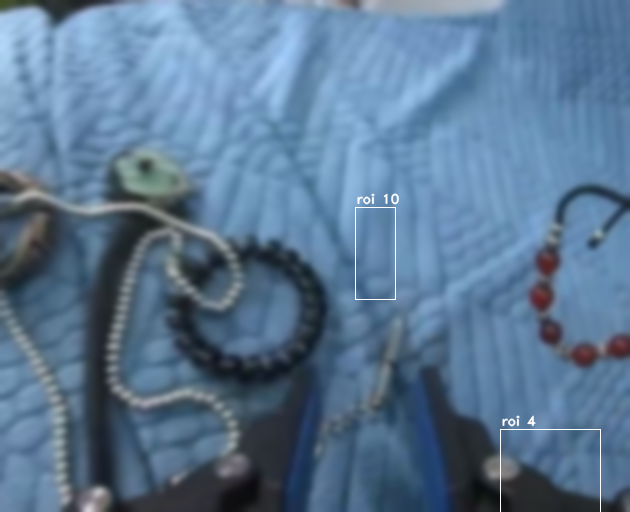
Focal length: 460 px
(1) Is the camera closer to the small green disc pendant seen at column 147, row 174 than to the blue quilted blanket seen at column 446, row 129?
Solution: yes
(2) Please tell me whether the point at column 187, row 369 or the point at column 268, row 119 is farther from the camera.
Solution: the point at column 268, row 119
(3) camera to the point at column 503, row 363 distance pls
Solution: around 6.9 in
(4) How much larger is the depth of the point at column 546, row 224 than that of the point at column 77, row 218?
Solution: around 3.3 in
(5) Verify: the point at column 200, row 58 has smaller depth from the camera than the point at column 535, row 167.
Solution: yes
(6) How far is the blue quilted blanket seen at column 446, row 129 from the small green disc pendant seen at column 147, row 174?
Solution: around 6.8 in
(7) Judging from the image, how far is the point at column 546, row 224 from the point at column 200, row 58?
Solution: around 8.1 in
